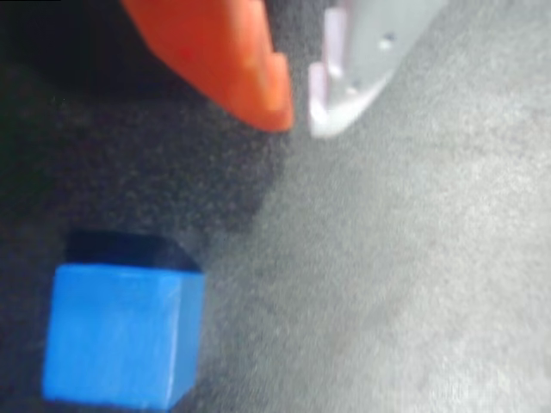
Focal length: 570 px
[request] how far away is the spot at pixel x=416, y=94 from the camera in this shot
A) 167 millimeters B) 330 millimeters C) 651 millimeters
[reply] A
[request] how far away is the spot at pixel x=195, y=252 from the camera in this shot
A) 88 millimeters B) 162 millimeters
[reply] B
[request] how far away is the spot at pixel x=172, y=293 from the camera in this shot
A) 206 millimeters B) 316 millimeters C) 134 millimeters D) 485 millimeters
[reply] C
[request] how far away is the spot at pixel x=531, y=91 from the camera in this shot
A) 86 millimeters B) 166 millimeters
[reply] B
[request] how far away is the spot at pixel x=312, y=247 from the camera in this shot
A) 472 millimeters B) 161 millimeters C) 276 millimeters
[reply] B
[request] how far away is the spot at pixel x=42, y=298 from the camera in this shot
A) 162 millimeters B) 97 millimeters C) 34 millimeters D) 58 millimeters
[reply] A
